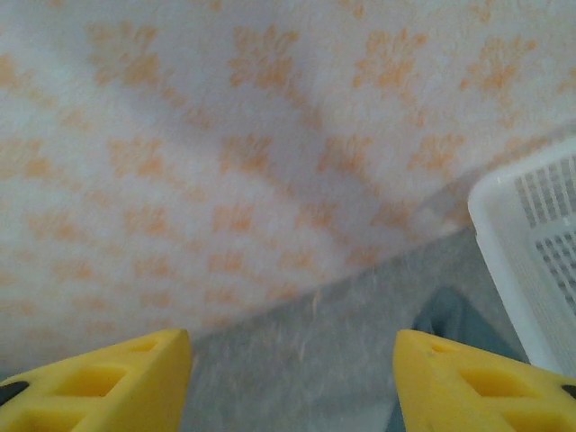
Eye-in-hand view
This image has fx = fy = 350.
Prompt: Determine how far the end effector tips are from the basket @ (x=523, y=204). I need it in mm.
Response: 382 millimeters.

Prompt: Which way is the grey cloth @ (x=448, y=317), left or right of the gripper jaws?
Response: Right.

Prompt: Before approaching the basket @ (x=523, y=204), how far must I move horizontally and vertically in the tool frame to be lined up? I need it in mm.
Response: Right by 251 millimeters / down by 85 millimeters.

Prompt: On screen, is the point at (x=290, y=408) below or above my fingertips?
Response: Below.

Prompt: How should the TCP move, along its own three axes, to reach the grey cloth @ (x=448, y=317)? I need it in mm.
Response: Right by 189 millimeters / down by 226 millimeters / forward by 257 millimeters.

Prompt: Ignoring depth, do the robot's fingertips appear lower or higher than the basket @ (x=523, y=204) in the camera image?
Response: Lower.

